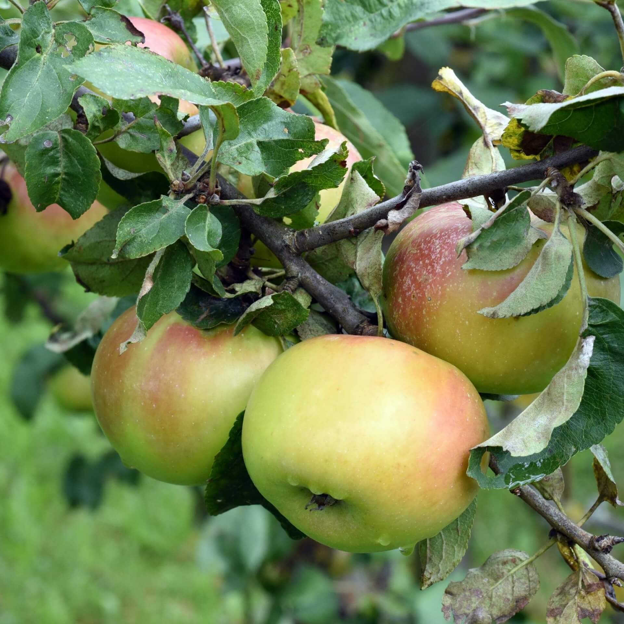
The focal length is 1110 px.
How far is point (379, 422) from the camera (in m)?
0.38
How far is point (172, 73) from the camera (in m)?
0.36
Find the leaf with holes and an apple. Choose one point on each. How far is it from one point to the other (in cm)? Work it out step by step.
Leaf with holes: at (153, 77), depth ≈ 35.5 cm
Apple: at (364, 441), depth ≈ 38.1 cm
Difference across the image ≈ 13.8 cm
Depth difference = 38.1 − 35.5 = 2.6 cm
Total distance = √(difference across the image² + depth difference²) = √(13.8² + 2.6²) = 14.0 cm
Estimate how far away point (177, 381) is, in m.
0.43
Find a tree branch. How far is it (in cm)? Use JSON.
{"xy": [436, 198], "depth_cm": 39.1}
